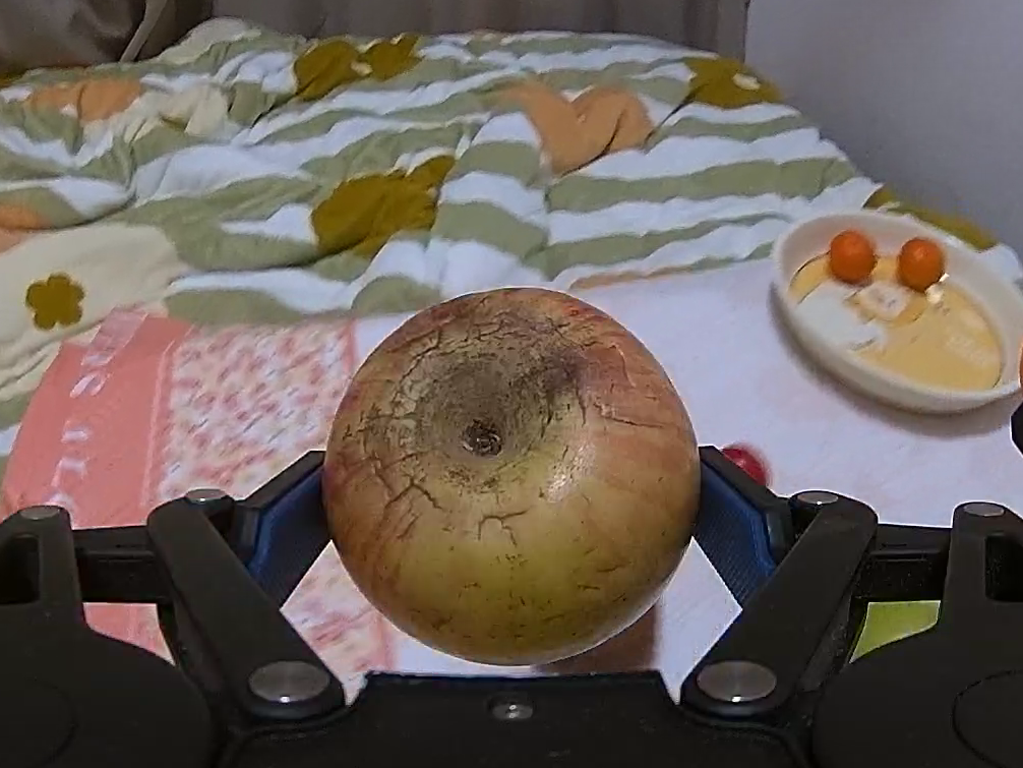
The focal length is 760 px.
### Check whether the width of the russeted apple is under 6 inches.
yep

